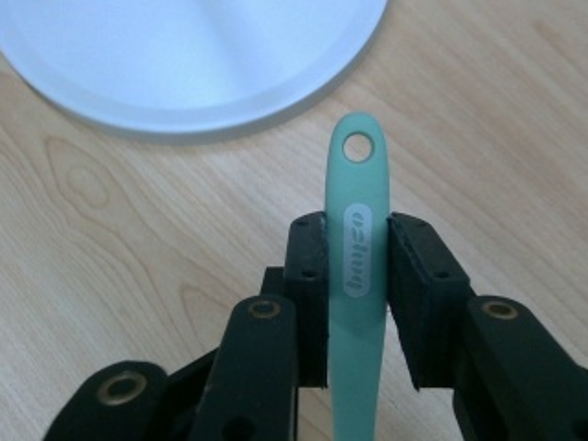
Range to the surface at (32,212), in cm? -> 18.6 centimeters
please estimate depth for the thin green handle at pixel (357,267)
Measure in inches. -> 3.9 inches
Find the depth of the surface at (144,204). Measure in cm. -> 18.5 centimeters
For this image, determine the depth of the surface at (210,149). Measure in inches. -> 7.5 inches
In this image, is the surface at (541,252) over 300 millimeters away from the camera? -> no
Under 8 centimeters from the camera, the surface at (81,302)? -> no
